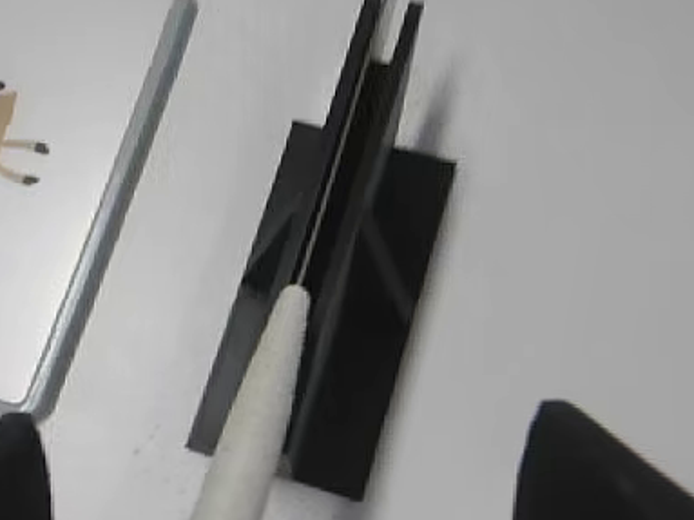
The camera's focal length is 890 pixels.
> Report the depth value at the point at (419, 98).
The distance between the lens and the point at (419, 98) is 0.420 m.
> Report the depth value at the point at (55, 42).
The distance between the lens and the point at (55, 42) is 0.419 m.
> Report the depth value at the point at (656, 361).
The distance between the lens and the point at (656, 361) is 0.389 m.
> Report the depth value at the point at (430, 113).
The distance between the lens and the point at (430, 113) is 0.418 m.
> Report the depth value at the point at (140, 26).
The distance between the lens and the point at (140, 26) is 0.422 m.
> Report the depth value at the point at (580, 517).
The distance between the lens and the point at (580, 517) is 0.102 m.
